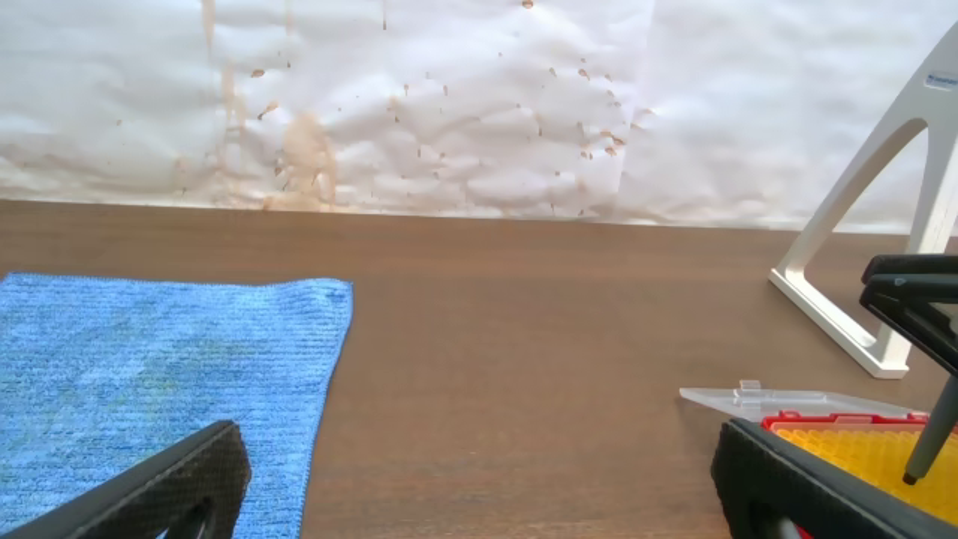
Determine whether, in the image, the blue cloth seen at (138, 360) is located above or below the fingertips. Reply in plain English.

In the image, the blue cloth seen at (138, 360) is above the fingertips.

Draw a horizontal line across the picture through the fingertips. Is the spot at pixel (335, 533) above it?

No.

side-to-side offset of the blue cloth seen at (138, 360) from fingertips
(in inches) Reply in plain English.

The lateral move that lines the hand up with the blue cloth is 9.5 in to the left.

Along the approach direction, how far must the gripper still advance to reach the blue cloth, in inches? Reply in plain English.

The forward offset of the blue cloth from the gripper's fingertips along the gripper's pointing direction is 7.3 in.

